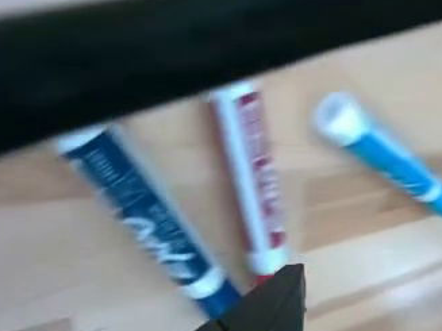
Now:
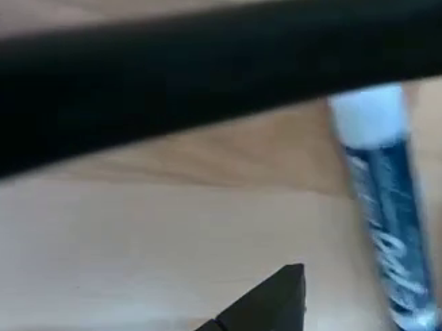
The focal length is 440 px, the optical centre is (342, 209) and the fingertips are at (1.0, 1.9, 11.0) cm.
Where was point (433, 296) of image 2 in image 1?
[207, 261]
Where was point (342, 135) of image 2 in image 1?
[58, 147]
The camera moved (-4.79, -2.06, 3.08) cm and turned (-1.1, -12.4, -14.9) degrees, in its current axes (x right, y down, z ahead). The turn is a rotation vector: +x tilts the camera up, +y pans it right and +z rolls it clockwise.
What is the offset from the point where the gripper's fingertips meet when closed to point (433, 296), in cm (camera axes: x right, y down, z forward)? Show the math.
Match in image 1: (207, 261)
Lens distortion: small
With the camera's turn undone = (207, 261) rotated by (1.1, 12.4, 14.9) degrees = (298, 228)
Parallax in x = 298 - 433 = -135 px
Pixels from centre = 298 - 342 = -44 px
Depth = (focal length * move right - pixels from centre * move ahead) / parallax = (440 * (-4.79) - (-44) * 3.08) / (-135) = (-2107.6 - (-135.52)) / (-135) = -1972.08 / (-135) = 14.6 cm
Right of the camera = (x - centre x) * depth / focal length = (433 - 342) * 14.6 / 440 = 3.0 cm
Down from the camera = (y - centre y) * depth / focal length = (296 - 209) * 14.6 / 440 = 2.9 cm
Offset = (right, down, depth) - fingertips = (3.0, 2.9, 14.6) - (1.0, 1.9, 11.0) = (2.0, 1.0, 3.6) cm
Between the fingers? no
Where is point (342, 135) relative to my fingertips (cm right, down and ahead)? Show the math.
Match in image 1: (58, 147)
Lens distortion: small
With the camera's turn undone = (58, 147) rotated by (1.1, 12.4, 14.9) degrees = (199, 92)
Parallax in x = 199 - 342 = -143 px
Pixels from centre = 199 - 342 = -143 px
Depth = (focal length * move right - pixels from centre * move ahead) / parallax = (440 * (-4.79) - (-143) * 3.08) / (-143) = (-2107.6 - (-440.44)) / (-143) = -1667.16 / (-143) = 11.7 cm
Right of the camera = (x - centre x) * depth / focal length = (342 - 342) * 11.7 / 440 = 0.0 cm
Down from the camera = (y - centre y) * depth / focal length = (135 - 209) * 11.7 / 440 = -2.0 cm
Offset = (right, down, depth) - fingertips = (0.0, -2.0, 11.7) - (1.0, 1.9, 11.0) = (-1.0, -3.9, 0.7) cm
Between the fingers? no
